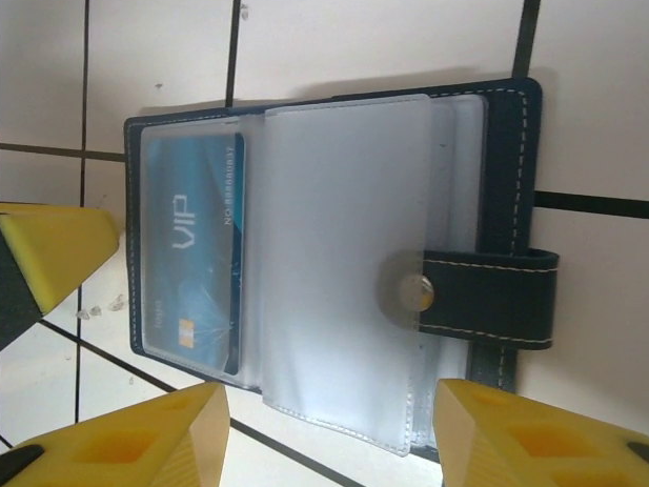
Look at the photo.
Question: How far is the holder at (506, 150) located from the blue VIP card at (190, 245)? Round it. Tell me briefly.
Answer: Looks like 11 cm.

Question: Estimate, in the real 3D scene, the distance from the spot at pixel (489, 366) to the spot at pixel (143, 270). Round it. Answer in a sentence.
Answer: The distance is about 14 cm.

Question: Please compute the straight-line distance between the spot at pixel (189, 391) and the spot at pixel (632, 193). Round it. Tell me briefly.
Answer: 11 cm

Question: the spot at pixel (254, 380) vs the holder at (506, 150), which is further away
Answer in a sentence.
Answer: The spot at pixel (254, 380) is more distant.

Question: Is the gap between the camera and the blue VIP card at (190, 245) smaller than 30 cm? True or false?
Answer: True

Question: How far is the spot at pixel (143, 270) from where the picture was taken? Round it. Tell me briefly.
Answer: Around 17 cm.

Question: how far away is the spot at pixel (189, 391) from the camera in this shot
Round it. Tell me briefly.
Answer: Maybe 8 cm.

